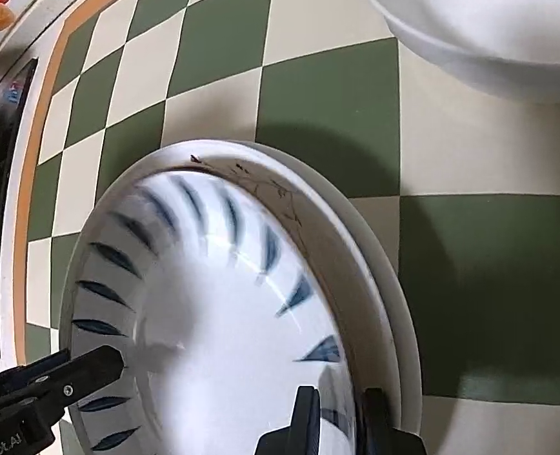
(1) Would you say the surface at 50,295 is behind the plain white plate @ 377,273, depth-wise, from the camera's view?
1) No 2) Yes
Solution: 2
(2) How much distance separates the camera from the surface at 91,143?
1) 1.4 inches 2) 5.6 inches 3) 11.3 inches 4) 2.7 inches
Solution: 3
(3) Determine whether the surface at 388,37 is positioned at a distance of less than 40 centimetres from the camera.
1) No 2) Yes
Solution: 2
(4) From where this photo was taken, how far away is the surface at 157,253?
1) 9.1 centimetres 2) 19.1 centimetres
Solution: 2
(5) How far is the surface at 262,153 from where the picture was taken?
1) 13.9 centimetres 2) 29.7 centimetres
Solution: 1
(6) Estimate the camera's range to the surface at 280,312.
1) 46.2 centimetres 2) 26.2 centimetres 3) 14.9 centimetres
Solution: 3
